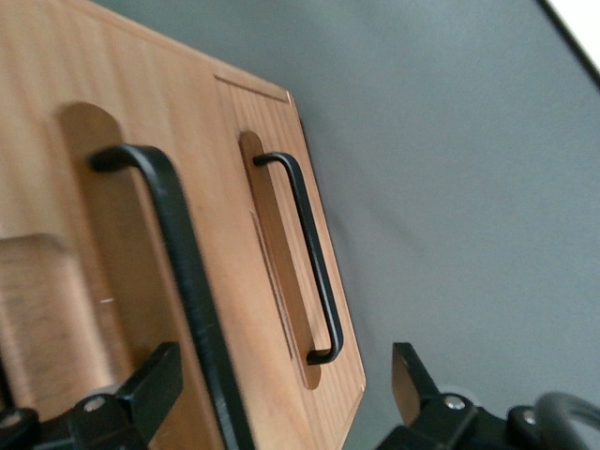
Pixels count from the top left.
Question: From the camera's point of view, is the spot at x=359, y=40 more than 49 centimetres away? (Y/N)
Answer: N

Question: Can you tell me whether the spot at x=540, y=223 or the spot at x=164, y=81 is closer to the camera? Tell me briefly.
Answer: Closer: the spot at x=164, y=81

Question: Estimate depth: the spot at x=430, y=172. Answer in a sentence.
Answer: I'd say 35.0 centimetres.

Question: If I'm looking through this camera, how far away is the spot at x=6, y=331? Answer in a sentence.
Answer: I'd estimate 11.3 centimetres.

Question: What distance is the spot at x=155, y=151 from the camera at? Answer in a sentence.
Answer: It's 14.0 centimetres away.

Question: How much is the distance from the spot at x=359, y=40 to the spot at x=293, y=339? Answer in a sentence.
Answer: It's about 28.8 centimetres.

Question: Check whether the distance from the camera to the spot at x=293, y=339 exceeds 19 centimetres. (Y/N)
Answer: Y

